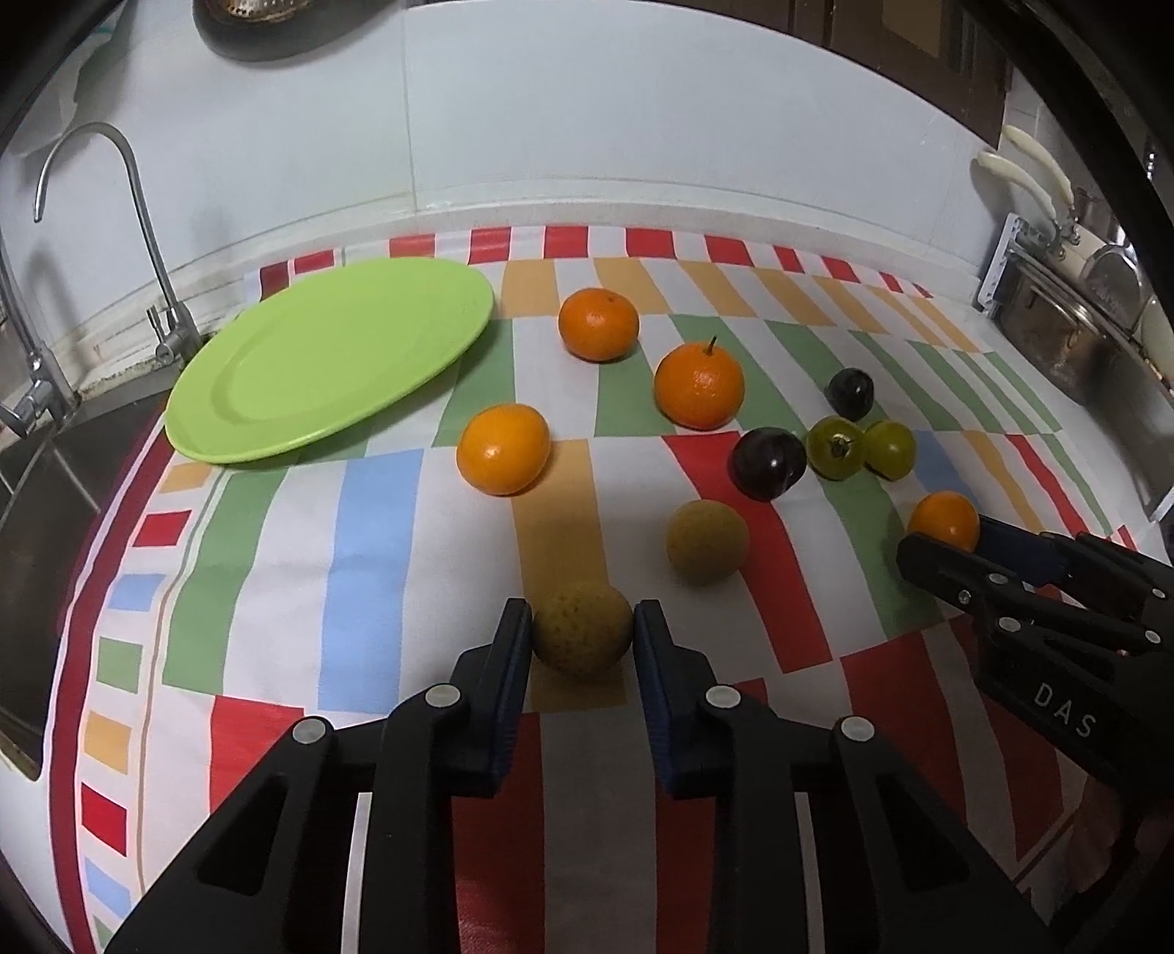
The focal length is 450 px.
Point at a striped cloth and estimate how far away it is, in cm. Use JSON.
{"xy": [366, 514], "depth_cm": 16.0}
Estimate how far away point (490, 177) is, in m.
0.309
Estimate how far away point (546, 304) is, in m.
0.273
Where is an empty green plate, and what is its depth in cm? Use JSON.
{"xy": [322, 360], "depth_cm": 22.6}
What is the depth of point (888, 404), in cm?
22.3
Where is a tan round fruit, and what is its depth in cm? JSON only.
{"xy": [582, 627], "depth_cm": 11.0}
